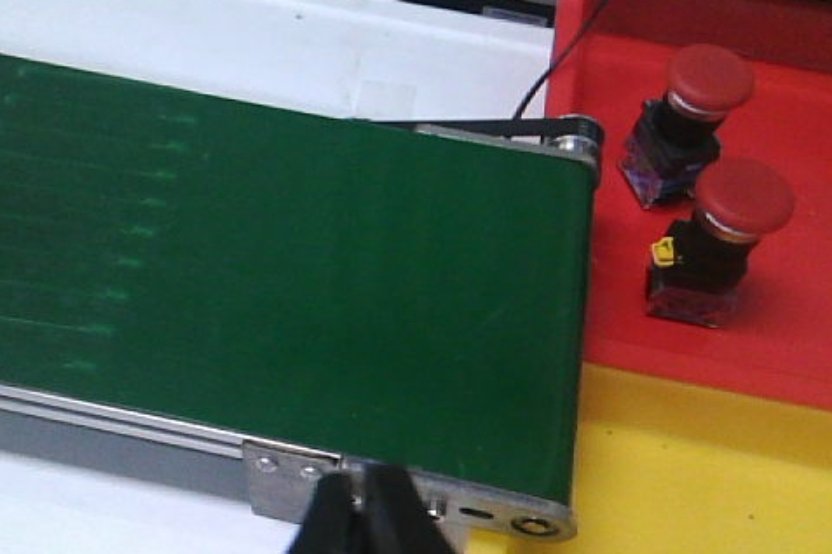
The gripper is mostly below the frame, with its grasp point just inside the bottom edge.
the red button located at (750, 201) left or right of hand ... right
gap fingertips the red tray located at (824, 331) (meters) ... 0.356
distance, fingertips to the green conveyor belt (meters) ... 0.216
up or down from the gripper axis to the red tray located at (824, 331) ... down
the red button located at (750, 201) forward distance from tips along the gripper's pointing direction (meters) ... 0.236
